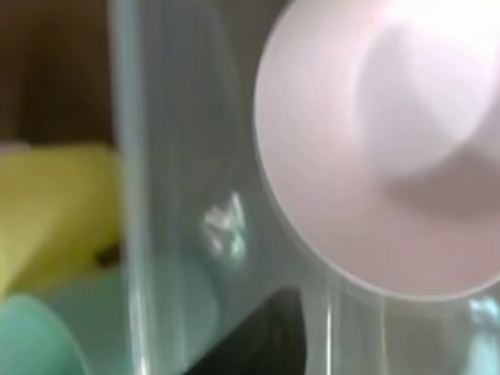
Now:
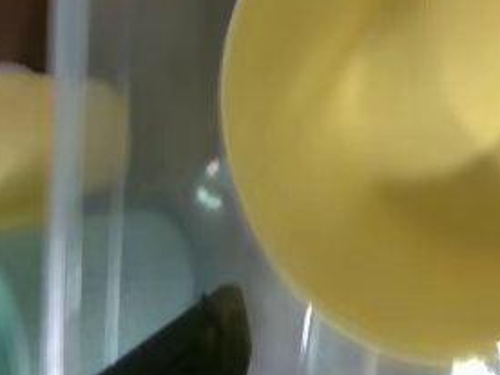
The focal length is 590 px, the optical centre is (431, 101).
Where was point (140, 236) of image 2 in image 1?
[167, 275]
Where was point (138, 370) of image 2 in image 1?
on the gripper
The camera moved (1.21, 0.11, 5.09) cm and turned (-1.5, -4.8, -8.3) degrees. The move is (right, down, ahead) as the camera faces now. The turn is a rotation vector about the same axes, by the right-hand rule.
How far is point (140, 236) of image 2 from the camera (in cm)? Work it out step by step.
In image 1: (167, 275)
Lens distortion: small
With the camera's turn undone = (167, 275) rotated by (1.5, 4.8, 8.3) degrees = (206, 218)
Disparity in x = 206 - 140 = 66 px
Pixels from centre = 206 - 431 = -225 px
Depth = (focal length * move right - pixels from centre * move ahead) / disparity = (590 * 1.21 - (-225) * 5.09) / 66 = (713.9 - (-1145.25)) / 66 = 1859.15 / 66 = 28.2 cm
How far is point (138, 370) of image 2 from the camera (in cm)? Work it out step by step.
In image 1: it moves with the camera, so can't triangulate
Depth ~ 6.6 cm
